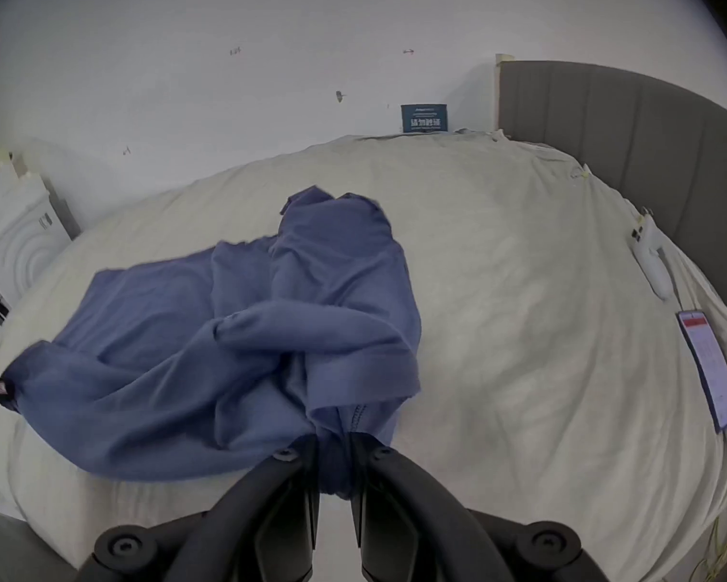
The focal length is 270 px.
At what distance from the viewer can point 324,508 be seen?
0.139 metres

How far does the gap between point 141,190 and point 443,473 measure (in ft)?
4.899

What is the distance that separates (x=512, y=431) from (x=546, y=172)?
1.790ft

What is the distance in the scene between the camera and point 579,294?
24.1 cm

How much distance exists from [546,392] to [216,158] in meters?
1.236

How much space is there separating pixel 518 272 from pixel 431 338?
137mm

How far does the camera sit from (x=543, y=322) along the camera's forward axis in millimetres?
227

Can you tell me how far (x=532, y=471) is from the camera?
13.9cm

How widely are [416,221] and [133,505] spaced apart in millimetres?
459

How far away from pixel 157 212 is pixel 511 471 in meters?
0.978

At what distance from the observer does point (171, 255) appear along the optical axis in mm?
405

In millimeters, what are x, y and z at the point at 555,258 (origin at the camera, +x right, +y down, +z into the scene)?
(236, -45, 283)

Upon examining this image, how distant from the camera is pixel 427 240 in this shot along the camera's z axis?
335mm

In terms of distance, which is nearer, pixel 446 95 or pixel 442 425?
pixel 442 425

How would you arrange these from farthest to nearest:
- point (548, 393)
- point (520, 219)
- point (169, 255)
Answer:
point (169, 255) → point (520, 219) → point (548, 393)

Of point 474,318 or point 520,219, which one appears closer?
point 474,318

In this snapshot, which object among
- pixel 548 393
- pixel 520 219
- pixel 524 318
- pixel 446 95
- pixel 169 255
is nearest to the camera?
pixel 548 393

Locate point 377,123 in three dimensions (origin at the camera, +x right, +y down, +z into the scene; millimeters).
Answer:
(62, -639, 924)

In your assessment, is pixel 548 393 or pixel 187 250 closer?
pixel 548 393

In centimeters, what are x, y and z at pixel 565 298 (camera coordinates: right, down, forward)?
(21.6, 0.2, 24.2)

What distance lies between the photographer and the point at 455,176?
47.4cm

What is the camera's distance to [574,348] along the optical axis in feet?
0.660

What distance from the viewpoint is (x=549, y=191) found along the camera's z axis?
1.324 ft
